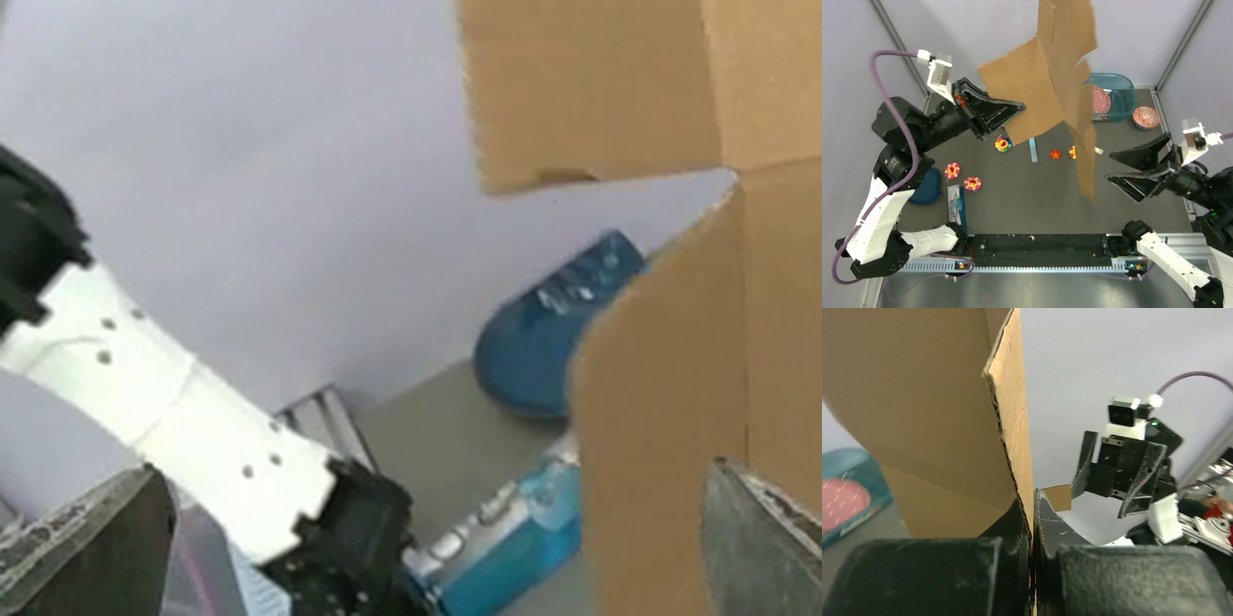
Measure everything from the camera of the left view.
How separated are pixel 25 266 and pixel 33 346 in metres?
0.042

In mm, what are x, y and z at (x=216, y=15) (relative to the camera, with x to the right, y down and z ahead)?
(-140, -211, 848)

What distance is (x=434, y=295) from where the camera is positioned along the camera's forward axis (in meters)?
1.007

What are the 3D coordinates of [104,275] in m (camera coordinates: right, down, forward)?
(-0.166, -0.017, 0.636)

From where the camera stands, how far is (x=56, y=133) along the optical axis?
85.2cm

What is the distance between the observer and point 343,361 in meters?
1.012

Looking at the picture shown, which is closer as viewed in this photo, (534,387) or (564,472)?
(564,472)

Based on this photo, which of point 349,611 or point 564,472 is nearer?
point 349,611

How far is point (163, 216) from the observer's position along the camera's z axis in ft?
2.972

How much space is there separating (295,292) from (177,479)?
33.5 cm

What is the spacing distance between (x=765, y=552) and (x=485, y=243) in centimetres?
88.4

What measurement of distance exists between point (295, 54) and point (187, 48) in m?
0.081

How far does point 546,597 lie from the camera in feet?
2.464

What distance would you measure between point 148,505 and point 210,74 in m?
0.760

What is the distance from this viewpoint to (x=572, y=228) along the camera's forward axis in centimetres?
101.4

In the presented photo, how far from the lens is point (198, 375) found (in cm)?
64.6

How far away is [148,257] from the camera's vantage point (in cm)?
91.7

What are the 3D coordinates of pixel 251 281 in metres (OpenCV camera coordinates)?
(-0.129, -0.021, 0.952)

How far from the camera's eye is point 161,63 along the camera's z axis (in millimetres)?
853

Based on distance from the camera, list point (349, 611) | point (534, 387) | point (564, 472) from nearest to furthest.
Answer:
1. point (349, 611)
2. point (564, 472)
3. point (534, 387)

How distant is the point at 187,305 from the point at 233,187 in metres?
0.107

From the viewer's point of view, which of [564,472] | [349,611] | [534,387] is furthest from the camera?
[534,387]
